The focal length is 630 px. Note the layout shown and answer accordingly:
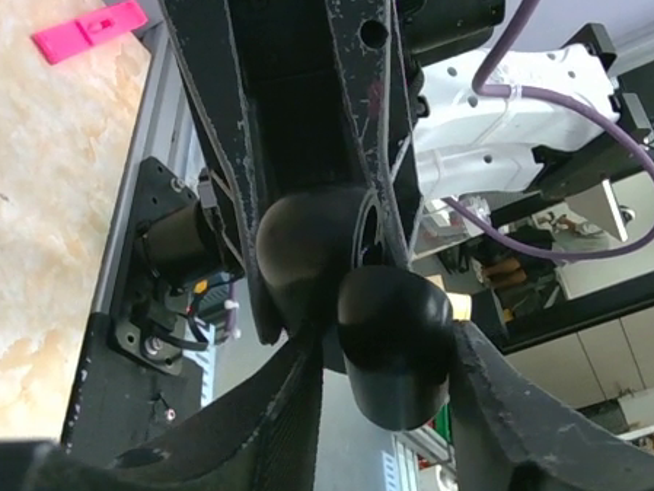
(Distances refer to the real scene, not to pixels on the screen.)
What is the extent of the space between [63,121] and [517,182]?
360mm

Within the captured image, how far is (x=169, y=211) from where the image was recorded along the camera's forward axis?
57.5 cm

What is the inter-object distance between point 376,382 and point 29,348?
33.3 cm

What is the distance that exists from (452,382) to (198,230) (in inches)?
15.15

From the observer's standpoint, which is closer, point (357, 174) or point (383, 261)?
point (383, 261)

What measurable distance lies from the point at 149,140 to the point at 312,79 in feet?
1.438

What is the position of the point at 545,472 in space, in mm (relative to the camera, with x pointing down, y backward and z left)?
(25, -66, -24)

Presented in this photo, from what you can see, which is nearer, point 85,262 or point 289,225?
point 289,225

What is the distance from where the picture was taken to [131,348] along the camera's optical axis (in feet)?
1.538

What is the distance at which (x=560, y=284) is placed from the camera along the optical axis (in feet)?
15.332

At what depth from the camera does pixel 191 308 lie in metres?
0.552

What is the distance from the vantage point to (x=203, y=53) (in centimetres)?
18.0

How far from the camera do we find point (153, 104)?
64.1 centimetres

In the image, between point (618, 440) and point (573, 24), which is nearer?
point (618, 440)

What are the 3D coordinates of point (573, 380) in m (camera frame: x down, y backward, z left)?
(0.966, -4.321, -1.756)

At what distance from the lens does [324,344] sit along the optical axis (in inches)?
5.93

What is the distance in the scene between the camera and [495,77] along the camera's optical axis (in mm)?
386

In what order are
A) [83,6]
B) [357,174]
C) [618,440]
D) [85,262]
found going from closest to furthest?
[618,440] → [357,174] → [85,262] → [83,6]

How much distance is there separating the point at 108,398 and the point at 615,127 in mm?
394

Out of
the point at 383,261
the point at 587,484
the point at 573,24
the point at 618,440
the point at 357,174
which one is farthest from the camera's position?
the point at 573,24

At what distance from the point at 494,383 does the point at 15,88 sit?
1.546 feet

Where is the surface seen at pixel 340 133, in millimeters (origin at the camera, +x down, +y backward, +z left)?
(-36, -204, -5)

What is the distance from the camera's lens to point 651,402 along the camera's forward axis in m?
4.135
